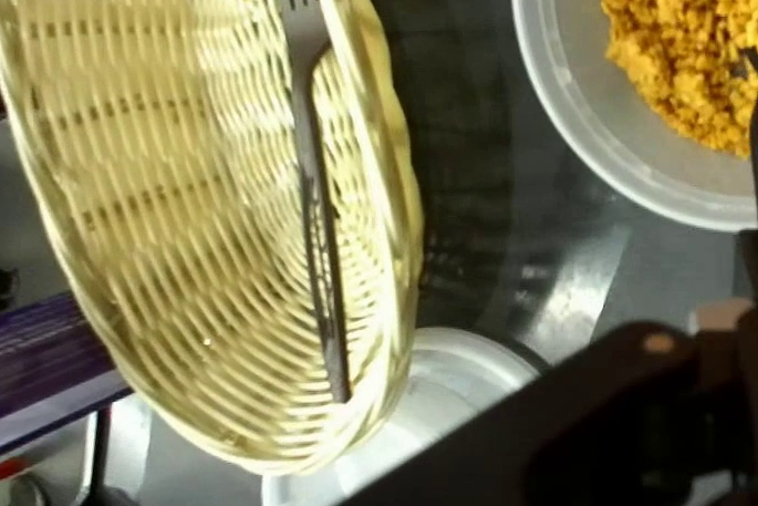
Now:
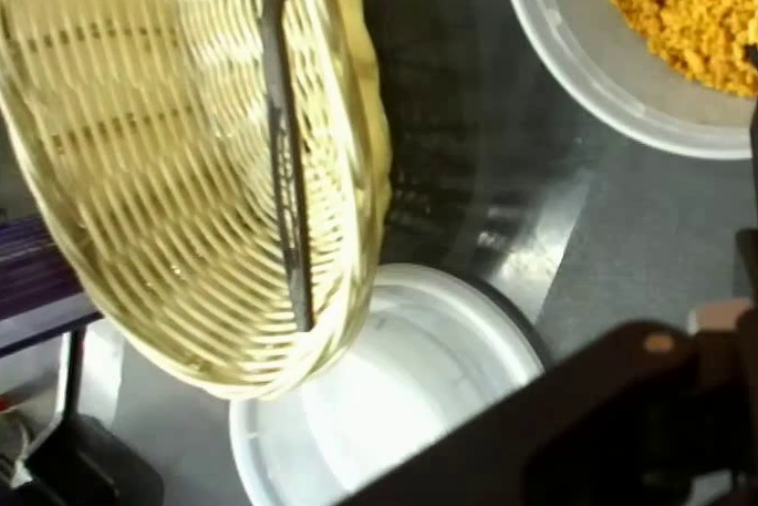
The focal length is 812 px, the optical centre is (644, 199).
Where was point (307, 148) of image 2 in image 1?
[336, 214]
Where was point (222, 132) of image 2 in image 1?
[251, 200]
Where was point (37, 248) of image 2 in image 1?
[69, 327]
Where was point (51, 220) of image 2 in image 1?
[82, 298]
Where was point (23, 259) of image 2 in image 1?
[56, 339]
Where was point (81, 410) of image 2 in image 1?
[108, 482]
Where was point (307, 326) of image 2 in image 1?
[343, 396]
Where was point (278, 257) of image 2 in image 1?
[311, 326]
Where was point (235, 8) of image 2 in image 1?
[262, 77]
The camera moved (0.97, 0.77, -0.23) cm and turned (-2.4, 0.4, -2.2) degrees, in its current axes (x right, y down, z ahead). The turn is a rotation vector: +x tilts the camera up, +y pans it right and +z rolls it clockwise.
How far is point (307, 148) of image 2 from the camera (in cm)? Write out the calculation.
Same point in image 1: (336, 214)
Lens distortion: small
With the camera's turn undone = (336, 214) rotated by (2.4, -0.4, 2.2) degrees = (330, 168)
Shift in x = 330 - 307 = 23 px
Pixels from centre = 330 - 644 = -314 px
Depth = (focal length * move right - pixels from centre * move ahead) / shift = (812 * 0.97 - (-314) * (-0.23)) / 23 = (787.64 - 72.22) / 23 = 715.42 / 23 = 31.1 cm
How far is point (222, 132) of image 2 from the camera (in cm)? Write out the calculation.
Same point in image 1: (251, 200)
Lens distortion: small
With the camera's turn undone = (251, 200) rotated by (2.4, -0.4, 2.2) degrees = (244, 151)
Shift in x = 244 - 222 = 22 px
Pixels from centre = 244 - 644 = -400 px
Depth = (focal length * move right - pixels from centre * move ahead) / shift = (812 * 0.97 - (-400) * (-0.23)) / 22 = (787.64 - 92) / 22 = 695.64 / 22 = 31.6 cm
